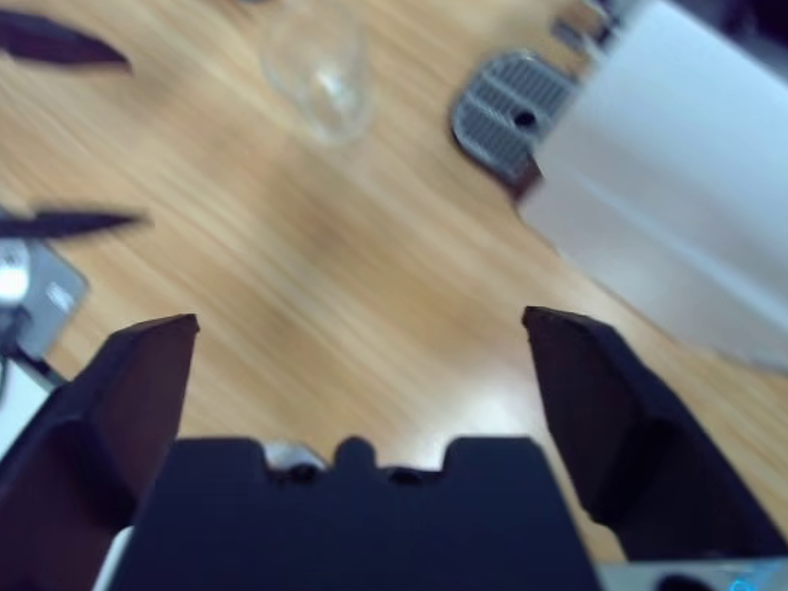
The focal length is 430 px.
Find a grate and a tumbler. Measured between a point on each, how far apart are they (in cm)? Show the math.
Grate: at (512, 109), depth ≈ 33.4 cm
Tumbler: at (321, 68), depth ≈ 35.1 cm
Difference in the image plane ≈ 15.6 cm
Depth difference = 35.1 - 33.4 = 1.7 cm
Straight-line distance = √(difference in the image plane² + depth difference²) = √(15.6² + 1.7²) = 15.7 cm
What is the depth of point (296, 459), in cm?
39.6
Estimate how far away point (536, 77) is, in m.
0.329
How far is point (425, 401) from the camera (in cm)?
38.3
